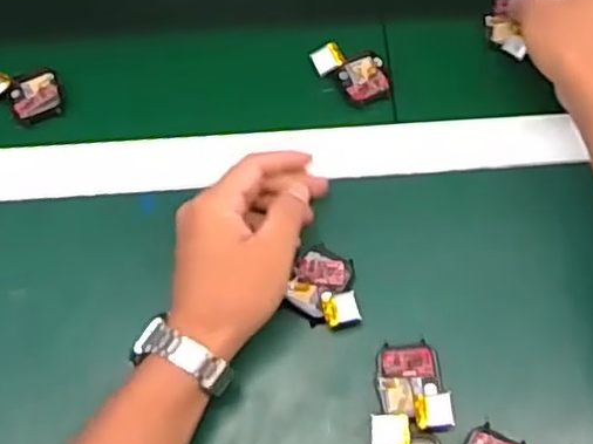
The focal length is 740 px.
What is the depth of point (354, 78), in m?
0.557
